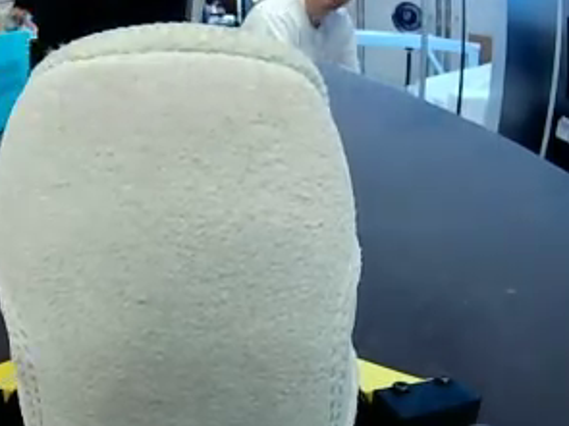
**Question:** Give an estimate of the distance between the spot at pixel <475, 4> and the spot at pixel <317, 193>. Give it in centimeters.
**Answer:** Looks like 341.5 cm.

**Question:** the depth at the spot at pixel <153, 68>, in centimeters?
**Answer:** Looks like 5.7 cm.

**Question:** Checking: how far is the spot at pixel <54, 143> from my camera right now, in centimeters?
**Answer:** Its depth is about 5.4 cm.

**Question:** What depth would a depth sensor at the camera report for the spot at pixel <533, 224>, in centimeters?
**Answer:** 26.5 cm, roughly.

